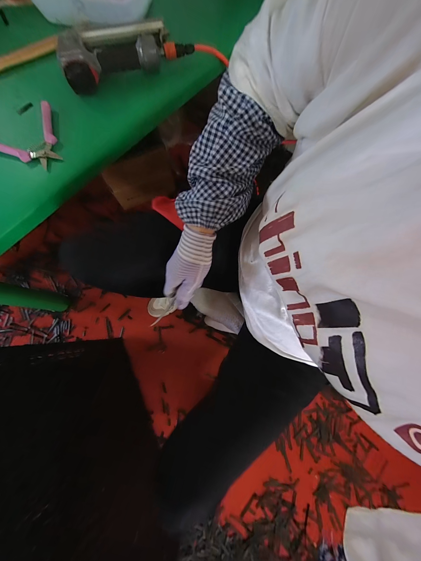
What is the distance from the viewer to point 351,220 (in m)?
0.176

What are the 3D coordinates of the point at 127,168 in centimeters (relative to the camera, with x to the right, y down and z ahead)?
(-29.3, -39.4, 74.8)

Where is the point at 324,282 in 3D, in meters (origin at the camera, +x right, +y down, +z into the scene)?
(0.107, 0.002, 0.199)

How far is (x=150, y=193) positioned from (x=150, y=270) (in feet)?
1.889

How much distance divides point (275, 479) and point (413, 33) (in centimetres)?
98.8

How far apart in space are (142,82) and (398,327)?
0.622m

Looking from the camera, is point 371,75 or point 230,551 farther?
point 230,551

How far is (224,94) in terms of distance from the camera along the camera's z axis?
0.258m

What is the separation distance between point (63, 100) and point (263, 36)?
0.440 meters

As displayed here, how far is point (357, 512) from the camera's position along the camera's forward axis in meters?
0.197

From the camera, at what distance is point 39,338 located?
772 mm

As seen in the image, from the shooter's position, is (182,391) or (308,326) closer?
(308,326)

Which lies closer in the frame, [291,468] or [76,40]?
[76,40]

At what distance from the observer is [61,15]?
1.549 ft

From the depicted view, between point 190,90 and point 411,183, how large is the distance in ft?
1.804

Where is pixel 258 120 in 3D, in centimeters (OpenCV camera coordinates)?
(5.9, -19.8, 26.2)

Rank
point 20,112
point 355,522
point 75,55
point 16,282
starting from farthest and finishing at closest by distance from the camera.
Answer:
1. point 16,282
2. point 20,112
3. point 75,55
4. point 355,522

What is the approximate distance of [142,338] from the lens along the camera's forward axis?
77.6cm

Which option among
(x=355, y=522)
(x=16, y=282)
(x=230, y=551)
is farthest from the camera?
(x=16, y=282)

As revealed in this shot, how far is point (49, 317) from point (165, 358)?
464 millimetres

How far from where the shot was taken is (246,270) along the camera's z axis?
366 millimetres

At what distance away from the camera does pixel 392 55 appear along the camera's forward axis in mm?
133

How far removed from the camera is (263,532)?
2.156 ft
